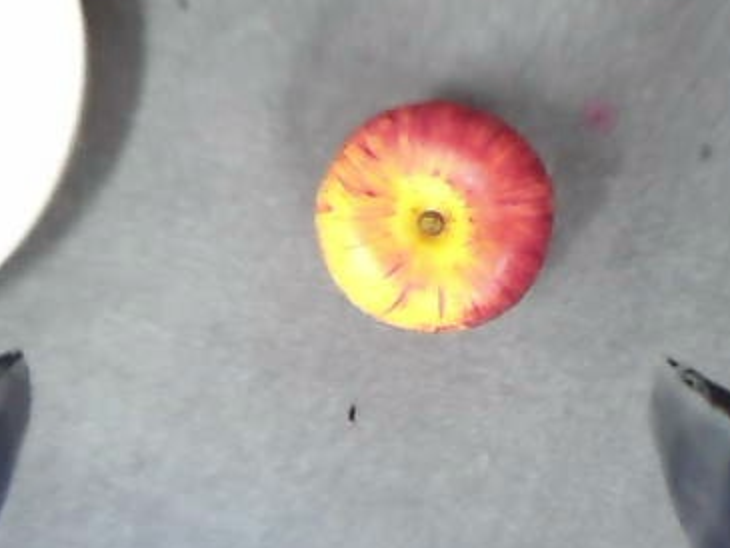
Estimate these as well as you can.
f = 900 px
Please identify which of the apple at <435, 217> and the spot at pixel <369, 327> is nearest the camera.

the apple at <435, 217>

Please identify which of the spot at pixel <3, 489> and the spot at pixel <585, 321> is nearest the camera.

the spot at pixel <3, 489>

Please report the distance between the lens and the spot at pixel <579, 505>. (in millimeters)

approximately 302 millimeters

How far away does the spot at pixel <35, 67> sit from the point where this was shot? (in millimeters)

approximately 334 millimeters

How far does the camera sit from the spot at pixel <109, 253>? (in millimeters)

approximately 332 millimeters

